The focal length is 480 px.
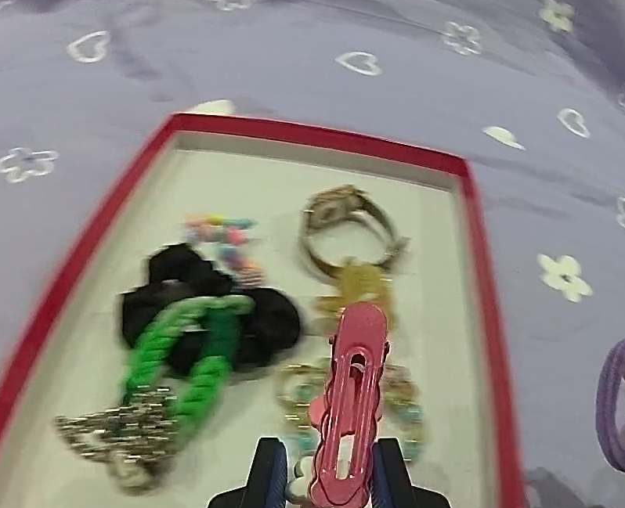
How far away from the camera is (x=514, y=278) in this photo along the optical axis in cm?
28.9

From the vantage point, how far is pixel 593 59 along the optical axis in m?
0.490

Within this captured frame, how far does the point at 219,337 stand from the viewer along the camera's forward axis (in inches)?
7.84

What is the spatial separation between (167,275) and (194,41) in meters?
0.262

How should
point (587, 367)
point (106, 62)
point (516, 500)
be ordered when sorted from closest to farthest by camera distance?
point (516, 500), point (587, 367), point (106, 62)

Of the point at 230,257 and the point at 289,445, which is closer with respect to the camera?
the point at 289,445

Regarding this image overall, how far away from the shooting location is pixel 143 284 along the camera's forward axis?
24.5cm

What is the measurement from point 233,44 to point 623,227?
1.236 feet

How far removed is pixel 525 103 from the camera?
0.450 m

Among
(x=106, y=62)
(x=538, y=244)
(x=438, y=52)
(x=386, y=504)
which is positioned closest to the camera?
(x=386, y=504)

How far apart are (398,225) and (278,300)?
0.114m

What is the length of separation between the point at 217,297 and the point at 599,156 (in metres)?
0.430

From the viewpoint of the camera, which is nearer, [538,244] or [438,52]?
[538,244]

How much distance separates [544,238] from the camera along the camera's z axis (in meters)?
0.324

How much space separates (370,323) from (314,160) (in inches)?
8.92

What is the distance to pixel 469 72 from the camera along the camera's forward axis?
0.451 metres

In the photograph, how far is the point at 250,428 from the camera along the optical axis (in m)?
0.194

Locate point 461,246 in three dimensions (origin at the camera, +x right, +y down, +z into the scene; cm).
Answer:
(9.4, -0.7, 29.7)

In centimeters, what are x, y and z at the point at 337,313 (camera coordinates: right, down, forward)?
(1.2, 2.8, 22.9)

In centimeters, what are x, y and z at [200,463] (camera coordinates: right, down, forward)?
(-4.7, 8.4, 18.0)

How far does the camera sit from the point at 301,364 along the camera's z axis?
21.9 cm

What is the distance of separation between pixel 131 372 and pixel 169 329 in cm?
2.5
